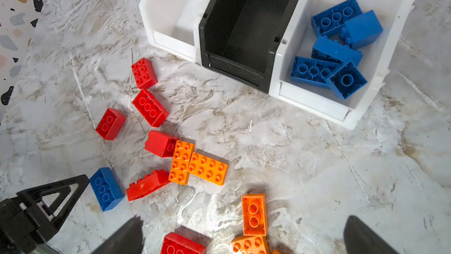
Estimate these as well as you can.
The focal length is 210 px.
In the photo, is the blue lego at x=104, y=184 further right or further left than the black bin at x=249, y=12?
Left

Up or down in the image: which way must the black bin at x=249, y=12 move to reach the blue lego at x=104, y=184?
Down

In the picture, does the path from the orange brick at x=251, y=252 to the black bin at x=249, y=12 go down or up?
Up

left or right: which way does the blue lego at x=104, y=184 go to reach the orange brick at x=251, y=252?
Right

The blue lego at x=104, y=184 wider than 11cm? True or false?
False

